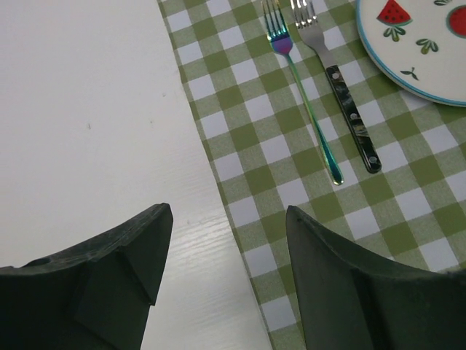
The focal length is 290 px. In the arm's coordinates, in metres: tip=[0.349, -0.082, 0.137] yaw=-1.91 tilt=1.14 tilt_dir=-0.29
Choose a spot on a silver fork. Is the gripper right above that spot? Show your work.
Silver fork: at (309, 30)
Going straight down, the gripper lands at: (247, 227)
Error right in the picture ≈ 0.071 m
Error up in the picture ≈ 0.212 m
Picture right, in the arm's axes = (cos(yaw), sin(yaw)) = (cos(-1.91), sin(-1.91)) = (-0.333, -0.943)
Picture up, in the arm's axes = (-sin(yaw), cos(yaw)) = (0.943, -0.333)
Move = error right × picture right + error up × picture up = 0.071 × (-0.333, -0.943) + 0.212 × (0.943, -0.333) = (0.176, -0.138) m
New position = tip + move = (0.349, -0.082) + (0.176, -0.138) = (0.525, -0.220) m
Length of the move = √(0.176² + (-0.138)²) = 0.224 m
Lined up (within 0.02 m)? 0.224 ≥ 0.02, so no
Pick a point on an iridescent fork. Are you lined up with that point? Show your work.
Iridescent fork: at (279, 38)
Going straight down, the gripper lands at: (247, 227)
Error right in the picture ≈ 0.037 m
Error up in the picture ≈ 0.205 m
Picture right, in the arm's axes = (cos(yaw), sin(yaw)) = (cos(-1.91), sin(-1.91)) = (-0.333, -0.943)
Picture up, in the arm's axes = (-sin(yaw), cos(yaw)) = (0.943, -0.333)
Move = error right × picture right + error up × picture up = 0.037 × (-0.333, -0.943) + 0.205 × (0.943, -0.333) = (0.181, -0.103) m
New position = tip + move = (0.349, -0.082) + (0.181, -0.103) = (0.530, -0.185) m
Length of the move = √(0.181² + (-0.103)²) = 0.208 m
Lined up (within 0.02 m)? 0.208 ≥ 0.02, so no
